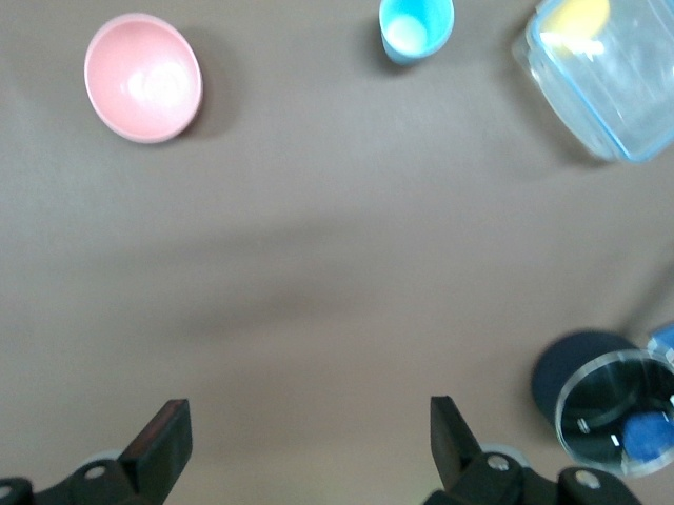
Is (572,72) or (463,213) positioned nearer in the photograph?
(572,72)

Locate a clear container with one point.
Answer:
(600, 85)

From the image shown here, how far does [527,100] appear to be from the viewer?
51.0cm

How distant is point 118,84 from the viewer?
50.0cm

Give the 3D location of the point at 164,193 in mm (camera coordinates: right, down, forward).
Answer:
(-235, -82, 545)

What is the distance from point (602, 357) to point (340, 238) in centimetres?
36.0

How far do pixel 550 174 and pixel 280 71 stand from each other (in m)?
0.37

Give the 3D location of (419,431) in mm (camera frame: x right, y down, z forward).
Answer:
(120, 267, 610)

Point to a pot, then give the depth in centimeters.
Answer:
(611, 405), 55.8 centimeters

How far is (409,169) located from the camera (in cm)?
53.1

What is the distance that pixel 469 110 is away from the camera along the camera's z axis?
0.51 metres

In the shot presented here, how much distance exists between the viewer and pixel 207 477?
2.085 feet

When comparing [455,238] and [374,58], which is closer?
[374,58]

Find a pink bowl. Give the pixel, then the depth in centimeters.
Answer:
(143, 76), 50.7 centimeters

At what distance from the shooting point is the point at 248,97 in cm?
51.8

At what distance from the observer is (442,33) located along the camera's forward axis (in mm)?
442

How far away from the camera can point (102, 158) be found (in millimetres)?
538

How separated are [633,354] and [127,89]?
709 mm

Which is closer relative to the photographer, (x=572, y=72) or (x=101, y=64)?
(x=572, y=72)

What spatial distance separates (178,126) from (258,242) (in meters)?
0.17
